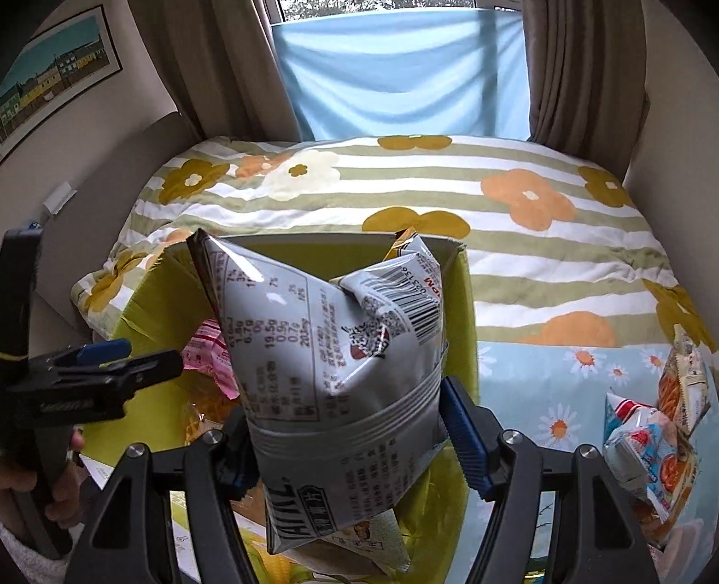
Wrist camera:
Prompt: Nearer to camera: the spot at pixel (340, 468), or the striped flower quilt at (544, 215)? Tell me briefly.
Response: That would be the spot at pixel (340, 468).

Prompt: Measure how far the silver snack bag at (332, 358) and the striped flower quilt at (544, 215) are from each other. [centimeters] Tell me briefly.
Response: roughly 76.9 cm

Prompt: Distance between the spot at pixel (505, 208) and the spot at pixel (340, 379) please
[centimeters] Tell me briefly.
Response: 73.6 cm or so.

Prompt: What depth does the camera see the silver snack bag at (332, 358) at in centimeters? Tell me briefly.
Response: Estimated at 7.0 cm.

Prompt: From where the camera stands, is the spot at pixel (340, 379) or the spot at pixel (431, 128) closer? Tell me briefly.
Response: I'd say the spot at pixel (340, 379).

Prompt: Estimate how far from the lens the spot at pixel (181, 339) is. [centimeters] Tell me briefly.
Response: About 27.7 cm from the camera.

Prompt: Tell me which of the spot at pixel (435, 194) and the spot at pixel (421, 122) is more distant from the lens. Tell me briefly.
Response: The spot at pixel (421, 122) is farther.

